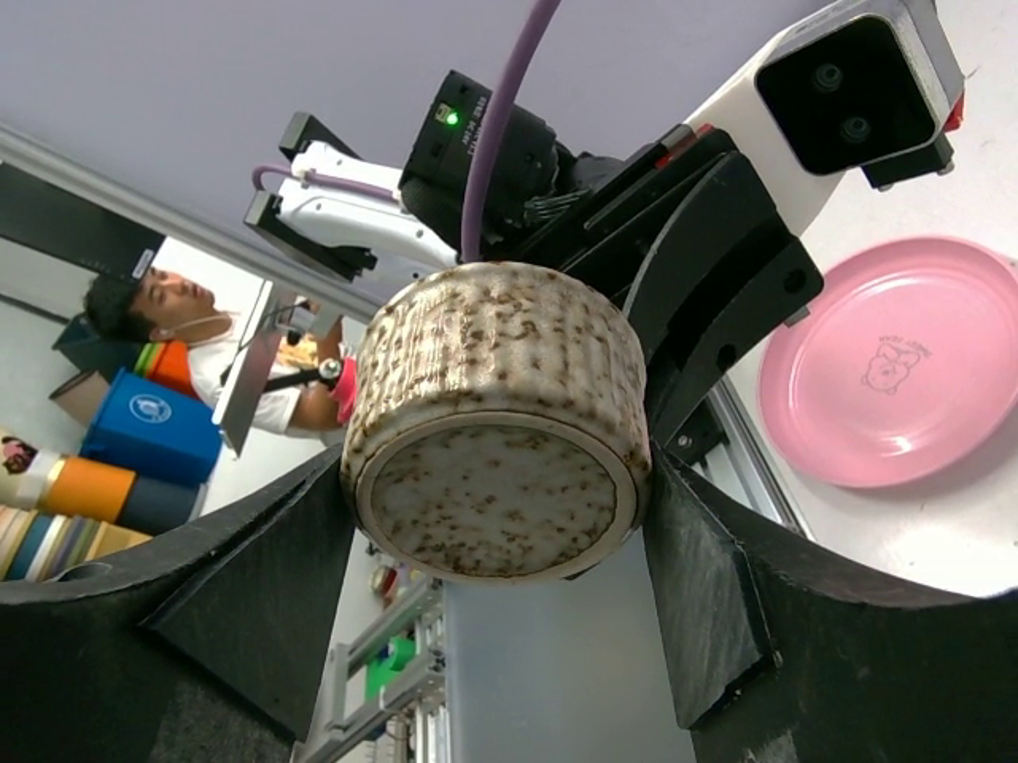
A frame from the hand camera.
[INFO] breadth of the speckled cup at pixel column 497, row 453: 6 cm
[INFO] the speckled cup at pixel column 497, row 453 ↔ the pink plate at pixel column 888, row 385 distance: 44 cm
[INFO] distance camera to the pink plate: 46 cm
